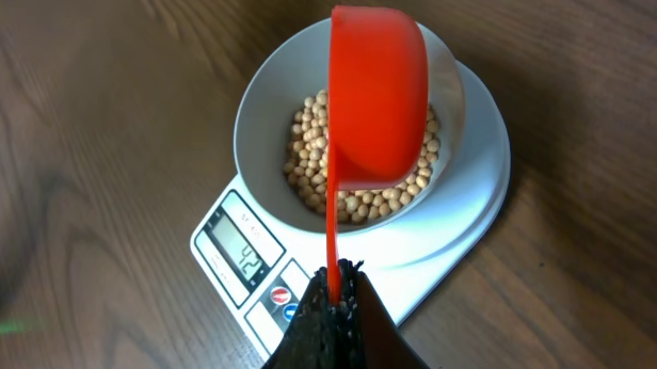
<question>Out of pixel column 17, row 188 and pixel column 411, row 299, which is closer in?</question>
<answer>pixel column 411, row 299</answer>
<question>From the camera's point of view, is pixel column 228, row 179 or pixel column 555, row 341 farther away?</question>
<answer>pixel column 228, row 179</answer>
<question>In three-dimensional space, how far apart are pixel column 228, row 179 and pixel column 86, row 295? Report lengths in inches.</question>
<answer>6.9</answer>
